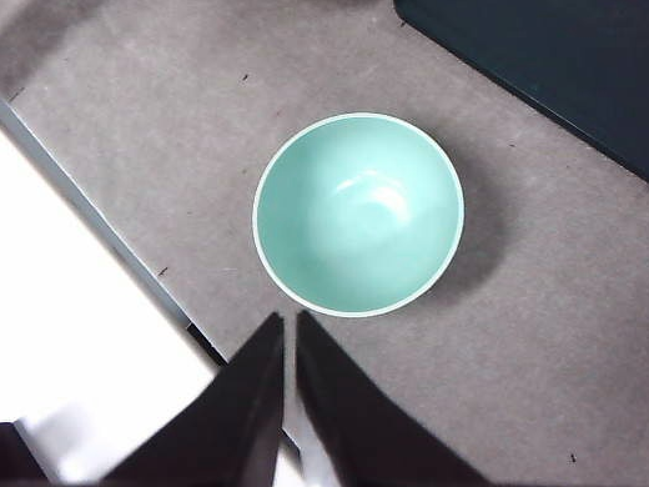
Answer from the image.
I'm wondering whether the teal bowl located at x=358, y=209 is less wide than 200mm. yes
